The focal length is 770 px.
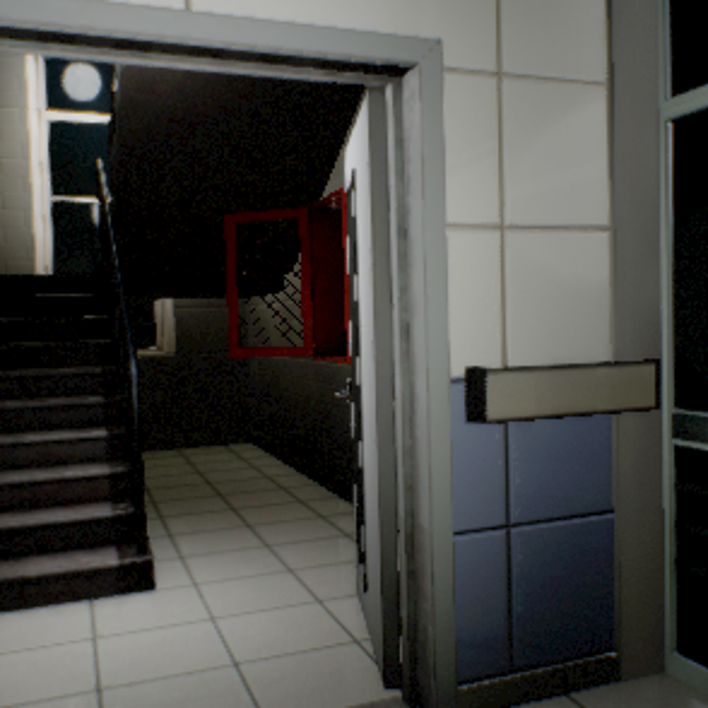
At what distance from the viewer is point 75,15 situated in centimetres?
204

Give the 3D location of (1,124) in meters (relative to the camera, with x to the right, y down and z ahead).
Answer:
(-3.46, -2.26, 7.65)

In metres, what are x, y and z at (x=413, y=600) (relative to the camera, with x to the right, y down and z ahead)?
(0.20, 0.83, 2.58)

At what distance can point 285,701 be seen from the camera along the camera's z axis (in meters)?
2.68

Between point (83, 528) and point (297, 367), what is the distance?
296 centimetres

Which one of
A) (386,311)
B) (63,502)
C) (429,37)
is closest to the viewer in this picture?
(429,37)

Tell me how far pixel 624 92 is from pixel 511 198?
58 centimetres

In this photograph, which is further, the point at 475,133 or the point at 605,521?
the point at 605,521

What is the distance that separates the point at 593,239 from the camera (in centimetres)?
267

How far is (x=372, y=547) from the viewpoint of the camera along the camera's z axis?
9.68 feet

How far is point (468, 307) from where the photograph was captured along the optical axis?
8.23 feet

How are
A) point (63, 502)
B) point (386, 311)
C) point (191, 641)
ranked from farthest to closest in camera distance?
point (63, 502) > point (191, 641) > point (386, 311)

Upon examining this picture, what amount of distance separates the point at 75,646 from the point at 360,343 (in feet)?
5.65

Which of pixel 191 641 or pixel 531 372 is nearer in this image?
pixel 531 372

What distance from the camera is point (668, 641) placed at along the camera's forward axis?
2.78m

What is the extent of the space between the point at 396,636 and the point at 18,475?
8.23ft

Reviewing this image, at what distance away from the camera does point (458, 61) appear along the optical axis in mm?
2472

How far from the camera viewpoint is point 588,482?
2694 millimetres

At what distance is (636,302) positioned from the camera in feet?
8.89

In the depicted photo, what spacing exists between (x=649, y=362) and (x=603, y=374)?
0.20 meters

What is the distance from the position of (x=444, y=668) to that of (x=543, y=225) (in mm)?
1494

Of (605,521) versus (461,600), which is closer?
(461,600)

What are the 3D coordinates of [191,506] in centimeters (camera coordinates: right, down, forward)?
(-117, 112, 562)
